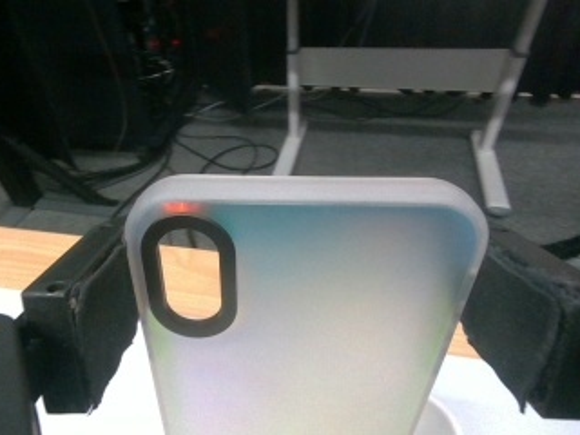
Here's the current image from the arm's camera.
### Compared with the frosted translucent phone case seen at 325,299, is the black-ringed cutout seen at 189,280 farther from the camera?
Yes

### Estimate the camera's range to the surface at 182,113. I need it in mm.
About 1814mm

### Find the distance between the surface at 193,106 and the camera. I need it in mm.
About 1972mm

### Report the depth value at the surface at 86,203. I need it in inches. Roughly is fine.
About 56in

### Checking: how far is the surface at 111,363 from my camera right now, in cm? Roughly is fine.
About 7cm

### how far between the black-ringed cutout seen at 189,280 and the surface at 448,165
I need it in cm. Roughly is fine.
About 139cm

